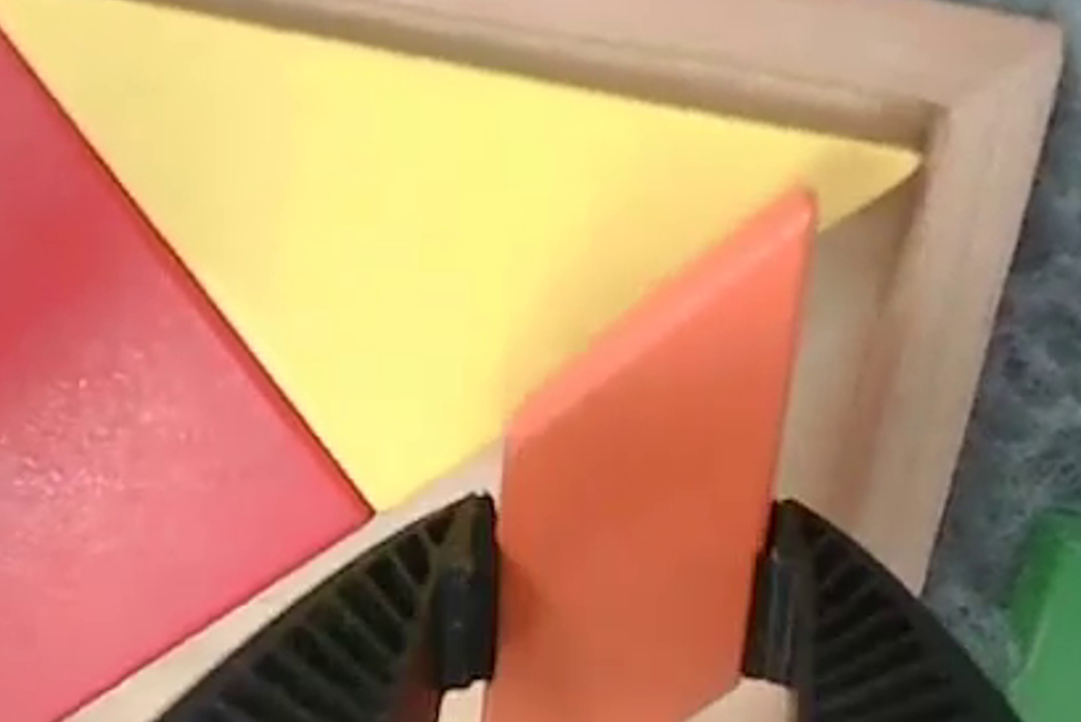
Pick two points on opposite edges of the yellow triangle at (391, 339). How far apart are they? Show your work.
Real size: about 4.9 cm
Endpoints: (362, 490), (445, 61)
Apparent size = sqrt((445 - 362)^2 + (490 - 61)^2) = 437 px
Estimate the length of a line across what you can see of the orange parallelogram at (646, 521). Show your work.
Real size: about 2.6 cm
Endpoints: (499, 498), (763, 540)
Apparent size = sqrt((763 - 499)^2 + (540 - 498)^2) = 267 px
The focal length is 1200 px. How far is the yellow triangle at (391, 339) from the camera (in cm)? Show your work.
Depth = focal length * real size / apparent size = 1200 * 4.9 / 437 = 13.5 cm
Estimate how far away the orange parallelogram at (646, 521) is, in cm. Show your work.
Depth = focal length * real size / apparent size = 1200 * 2.6 / 267 = 11.7 cm
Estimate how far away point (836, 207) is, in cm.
12.5
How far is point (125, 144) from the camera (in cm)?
13.0
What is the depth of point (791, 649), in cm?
10.6
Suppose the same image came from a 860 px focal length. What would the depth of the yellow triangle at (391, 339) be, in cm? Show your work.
Depth = focal length * real size / apparent size = 860 * 4.9 / 437 = 9.6 cm
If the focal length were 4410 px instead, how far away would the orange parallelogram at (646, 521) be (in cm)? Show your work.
Depth = focal length * real size / apparent size = 4410 * 2.6 / 267 = 42.9 cm
